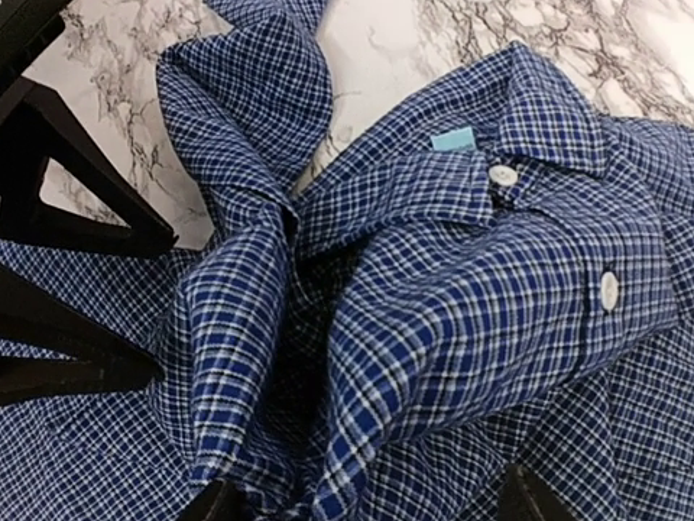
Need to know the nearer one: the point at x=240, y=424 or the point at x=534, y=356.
The point at x=240, y=424
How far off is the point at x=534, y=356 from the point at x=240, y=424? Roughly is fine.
3 inches
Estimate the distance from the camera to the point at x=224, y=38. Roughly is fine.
10 inches
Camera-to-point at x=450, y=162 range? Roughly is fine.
8 inches
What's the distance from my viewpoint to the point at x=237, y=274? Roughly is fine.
6 inches
